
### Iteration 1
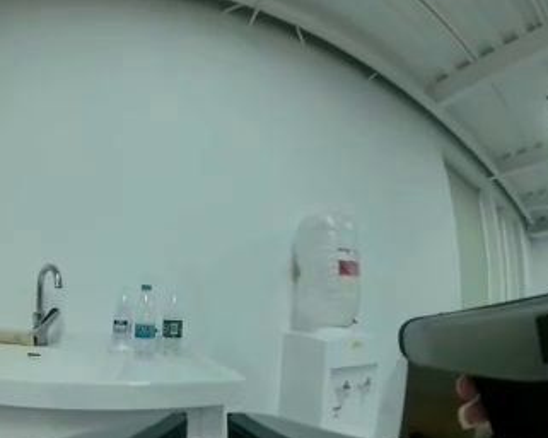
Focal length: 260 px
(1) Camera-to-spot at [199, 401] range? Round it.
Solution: About 0.36 metres.
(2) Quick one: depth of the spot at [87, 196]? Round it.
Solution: About 0.79 metres.
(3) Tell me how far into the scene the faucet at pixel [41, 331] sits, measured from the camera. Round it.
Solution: About 0.51 metres.
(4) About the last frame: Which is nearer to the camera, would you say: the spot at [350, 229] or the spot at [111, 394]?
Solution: The spot at [111, 394].

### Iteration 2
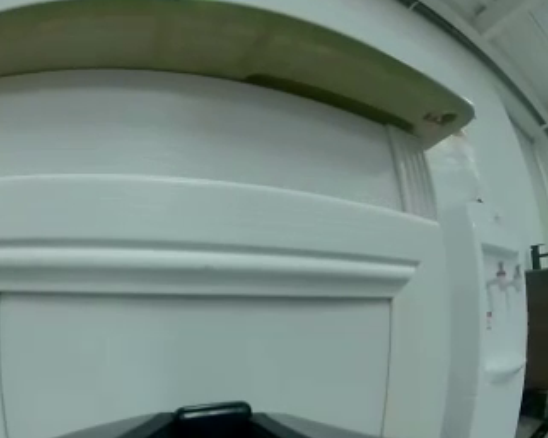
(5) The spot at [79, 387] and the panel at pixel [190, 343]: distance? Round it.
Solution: About 0.06 metres.
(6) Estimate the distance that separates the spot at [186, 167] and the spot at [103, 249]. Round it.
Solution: About 0.07 metres.
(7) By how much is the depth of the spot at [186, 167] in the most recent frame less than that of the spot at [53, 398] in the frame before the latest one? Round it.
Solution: 0.10 metres.
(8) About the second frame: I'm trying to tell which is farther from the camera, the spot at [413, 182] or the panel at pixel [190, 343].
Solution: The spot at [413, 182].
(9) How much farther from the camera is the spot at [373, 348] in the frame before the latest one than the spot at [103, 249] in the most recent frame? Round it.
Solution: 0.82 metres.
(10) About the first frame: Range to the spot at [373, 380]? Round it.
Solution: About 0.89 metres.
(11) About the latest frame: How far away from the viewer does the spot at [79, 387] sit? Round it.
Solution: About 0.08 metres.
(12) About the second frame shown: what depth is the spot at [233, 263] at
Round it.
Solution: About 0.11 metres.
